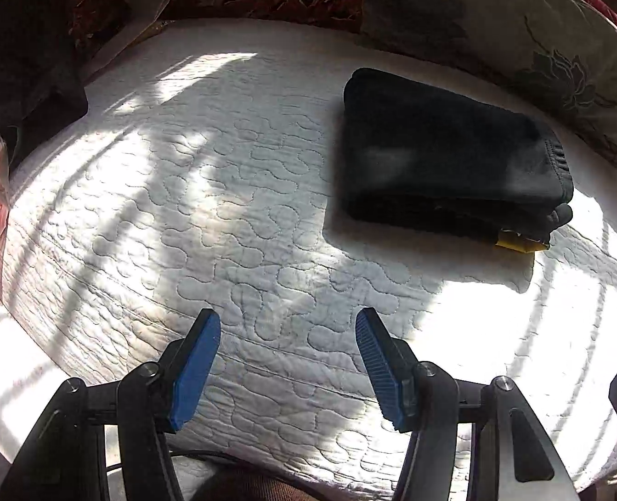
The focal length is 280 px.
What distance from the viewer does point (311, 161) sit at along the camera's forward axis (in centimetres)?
23.0

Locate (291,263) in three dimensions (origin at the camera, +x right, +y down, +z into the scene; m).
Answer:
(-0.012, 0.009, 0.191)

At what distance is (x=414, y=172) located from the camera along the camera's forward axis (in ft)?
0.598

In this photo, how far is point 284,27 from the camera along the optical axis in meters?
0.389

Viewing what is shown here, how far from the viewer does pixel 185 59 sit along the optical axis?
327 millimetres

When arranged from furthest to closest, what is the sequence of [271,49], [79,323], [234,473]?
[271,49] > [79,323] > [234,473]

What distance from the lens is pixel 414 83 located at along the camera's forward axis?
0.696ft

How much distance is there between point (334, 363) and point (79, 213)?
26.0 centimetres

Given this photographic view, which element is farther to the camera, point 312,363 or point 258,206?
point 258,206

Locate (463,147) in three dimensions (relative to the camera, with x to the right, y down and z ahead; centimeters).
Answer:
(12.4, -8.0, 18.9)

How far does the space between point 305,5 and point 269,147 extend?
41.8 cm

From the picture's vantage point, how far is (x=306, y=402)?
0.540 feet

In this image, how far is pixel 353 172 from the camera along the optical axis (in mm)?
189

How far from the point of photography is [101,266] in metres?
0.189

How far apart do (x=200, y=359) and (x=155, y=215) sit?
0.156 metres

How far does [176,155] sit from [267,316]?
0.547ft

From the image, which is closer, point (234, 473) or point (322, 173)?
point (234, 473)

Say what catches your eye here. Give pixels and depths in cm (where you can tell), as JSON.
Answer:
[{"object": "grey floral pillow", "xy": [531, 31]}, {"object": "white quilted bed", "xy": [219, 224], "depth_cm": 20.1}]
